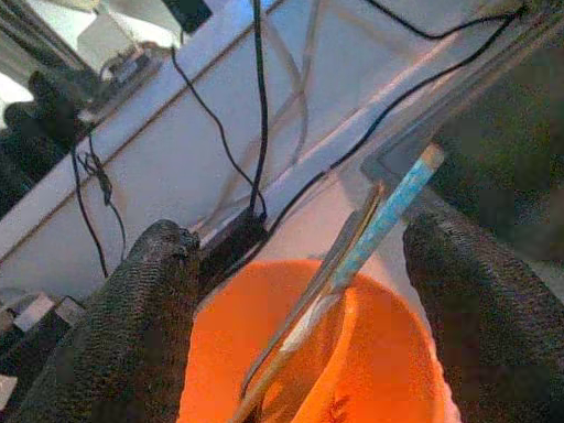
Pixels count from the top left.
The camera is separated from pixel (76,163) by 556 millimetres.
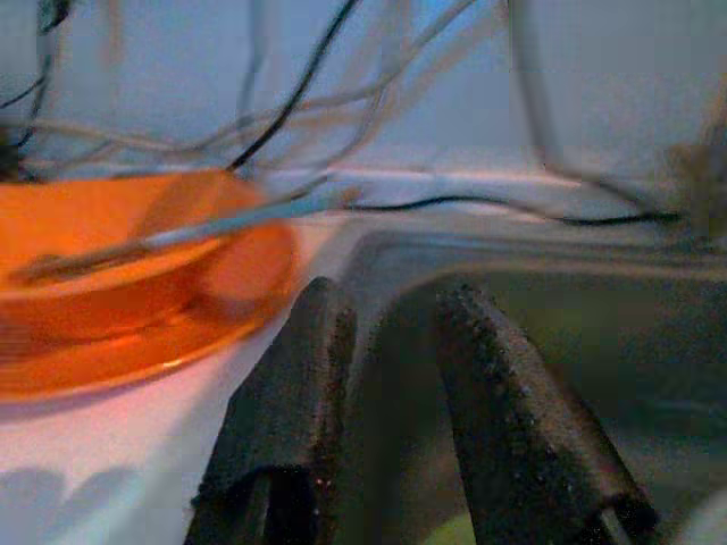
The camera is separated from pixel (450,162) by 422 millimetres.
